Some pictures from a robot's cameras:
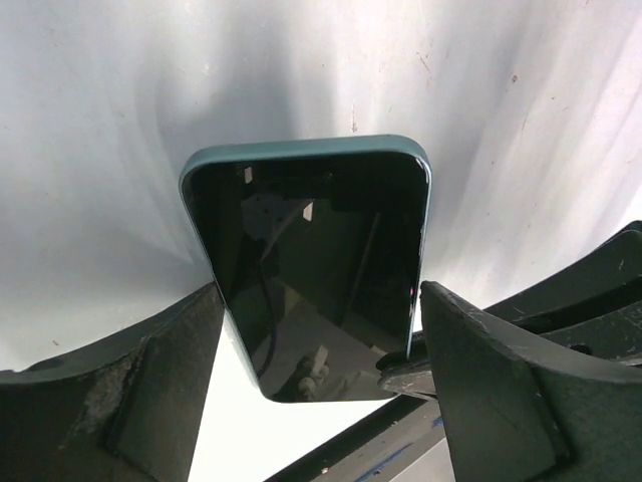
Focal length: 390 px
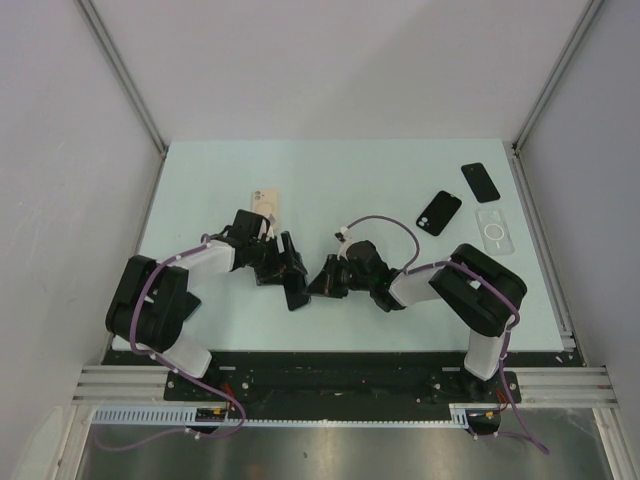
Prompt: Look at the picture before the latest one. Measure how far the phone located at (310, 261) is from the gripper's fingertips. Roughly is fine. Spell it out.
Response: Two centimetres

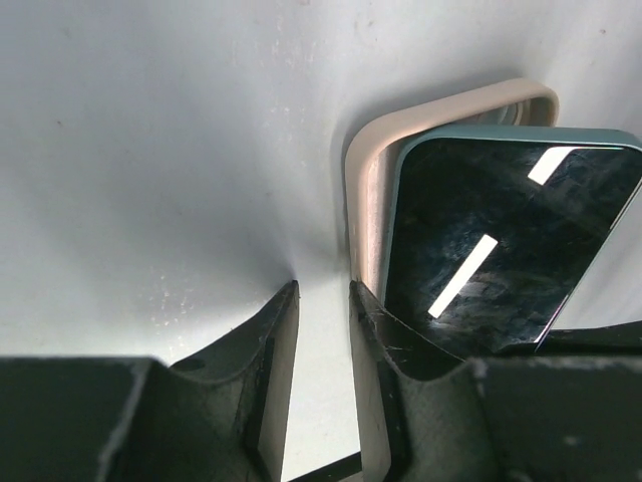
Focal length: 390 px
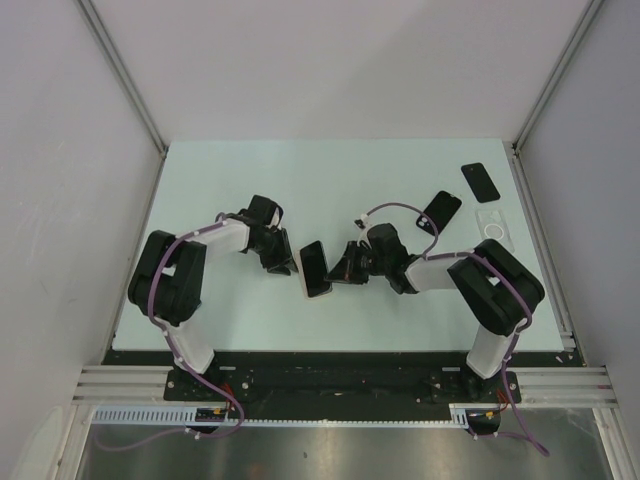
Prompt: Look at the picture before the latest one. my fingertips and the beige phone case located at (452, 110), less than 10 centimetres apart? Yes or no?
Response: Yes

